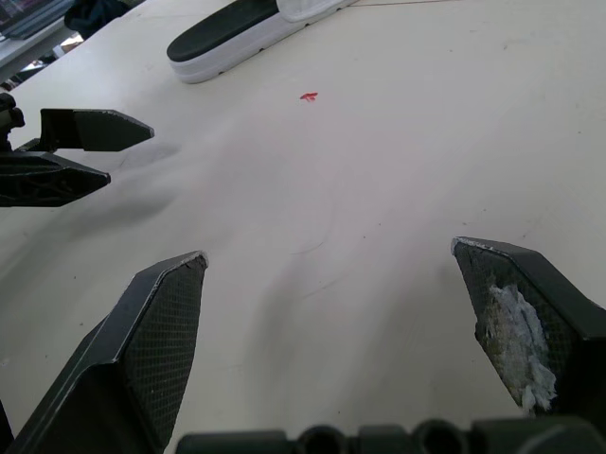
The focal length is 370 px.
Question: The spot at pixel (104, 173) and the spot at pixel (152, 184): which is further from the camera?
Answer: the spot at pixel (152, 184)

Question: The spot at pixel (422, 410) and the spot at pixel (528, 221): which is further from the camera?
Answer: the spot at pixel (528, 221)

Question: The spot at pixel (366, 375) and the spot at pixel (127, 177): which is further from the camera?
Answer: the spot at pixel (127, 177)

